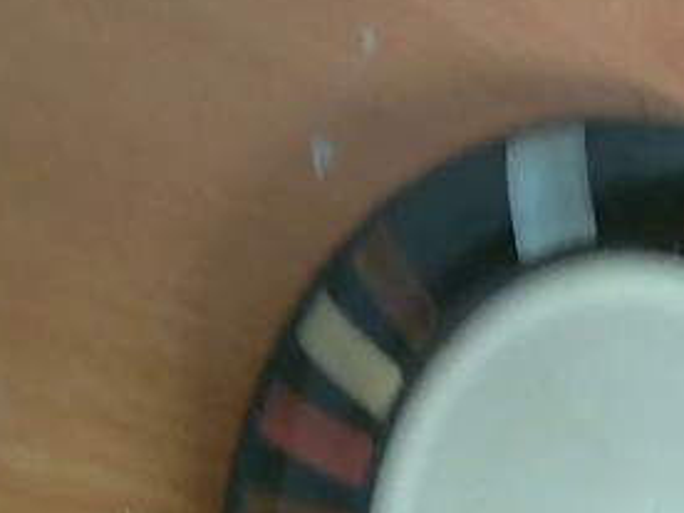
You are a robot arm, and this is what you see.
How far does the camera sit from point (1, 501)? 19.3 cm.
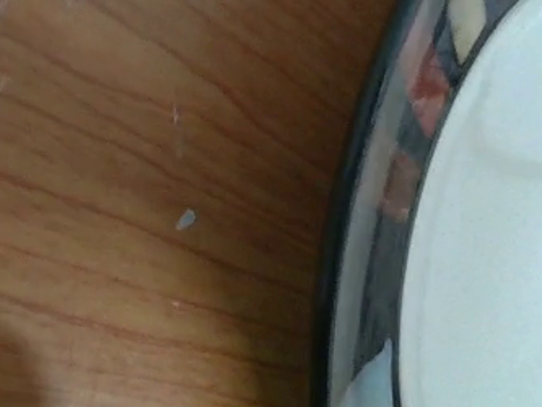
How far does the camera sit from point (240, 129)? 11.2 cm.
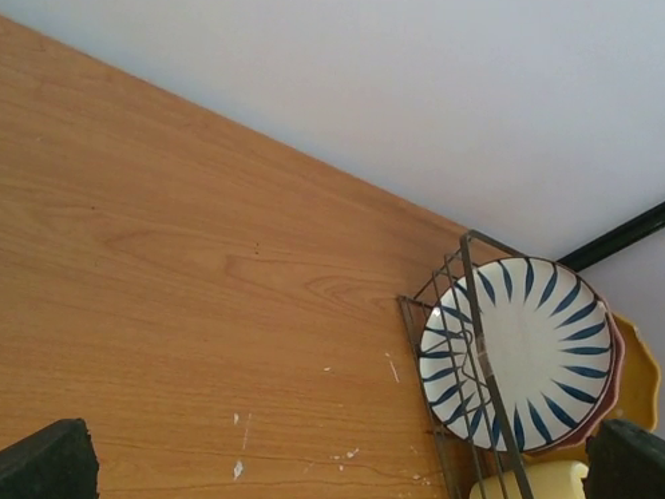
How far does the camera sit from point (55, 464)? 8.1 cm.
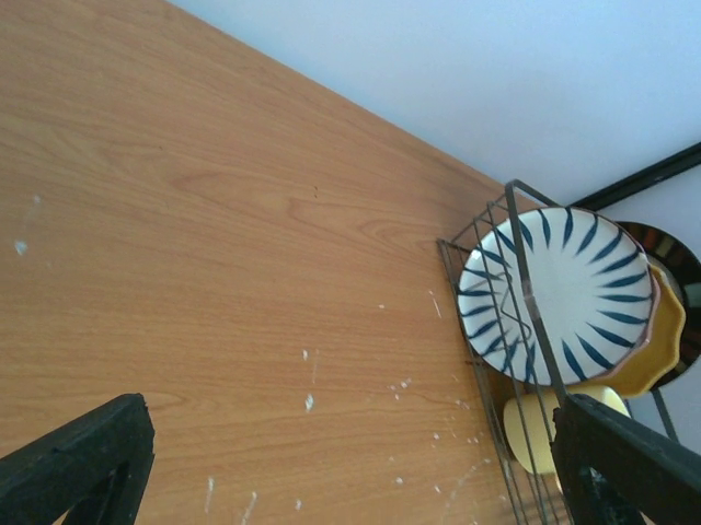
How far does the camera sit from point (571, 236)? 47.4 cm.
